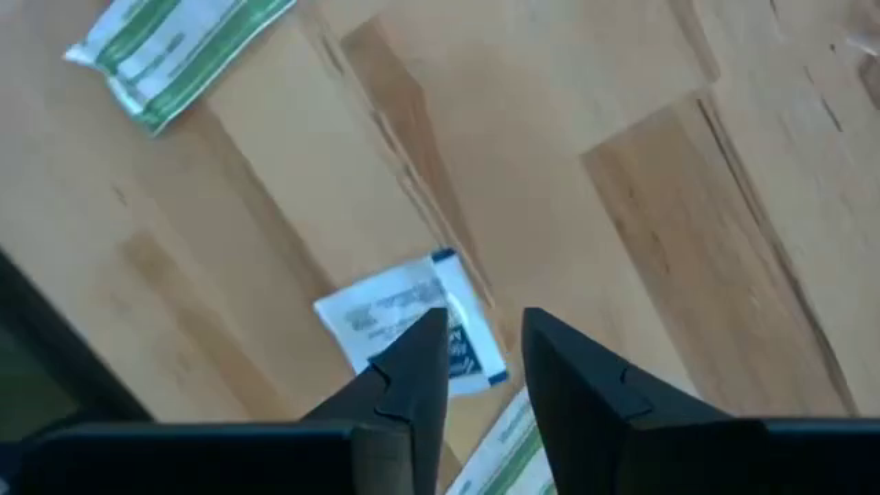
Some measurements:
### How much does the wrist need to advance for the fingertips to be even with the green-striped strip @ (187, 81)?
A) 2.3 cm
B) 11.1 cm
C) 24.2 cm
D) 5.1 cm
D) 5.1 cm

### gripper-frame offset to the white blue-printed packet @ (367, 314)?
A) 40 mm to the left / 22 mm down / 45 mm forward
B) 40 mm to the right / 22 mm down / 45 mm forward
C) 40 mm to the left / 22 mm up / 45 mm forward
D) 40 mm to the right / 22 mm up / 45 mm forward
A) 40 mm to the left / 22 mm down / 45 mm forward

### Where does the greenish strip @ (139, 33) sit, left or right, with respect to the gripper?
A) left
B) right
A) left

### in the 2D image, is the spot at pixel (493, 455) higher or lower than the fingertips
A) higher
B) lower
B) lower

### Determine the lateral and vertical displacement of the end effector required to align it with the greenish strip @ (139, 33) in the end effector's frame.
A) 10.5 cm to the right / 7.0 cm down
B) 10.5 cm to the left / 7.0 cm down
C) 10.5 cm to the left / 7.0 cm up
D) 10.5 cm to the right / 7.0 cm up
C) 10.5 cm to the left / 7.0 cm up

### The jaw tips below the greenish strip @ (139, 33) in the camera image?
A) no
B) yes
B) yes

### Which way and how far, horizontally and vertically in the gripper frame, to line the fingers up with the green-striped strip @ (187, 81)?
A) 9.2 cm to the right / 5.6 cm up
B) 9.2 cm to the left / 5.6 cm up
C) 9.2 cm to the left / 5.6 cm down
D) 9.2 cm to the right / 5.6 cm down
B) 9.2 cm to the left / 5.6 cm up

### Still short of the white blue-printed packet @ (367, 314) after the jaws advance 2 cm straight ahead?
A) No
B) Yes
B) Yes

